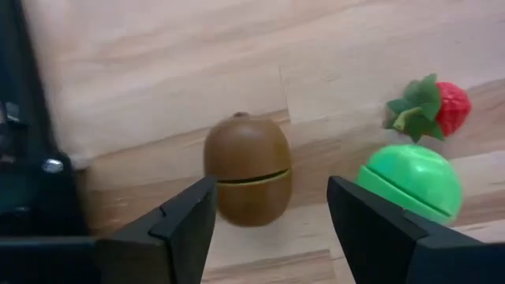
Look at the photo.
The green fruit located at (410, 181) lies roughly 6.9 cm from the fingertips.
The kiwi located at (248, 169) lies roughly 3.2 cm from the fingertips.
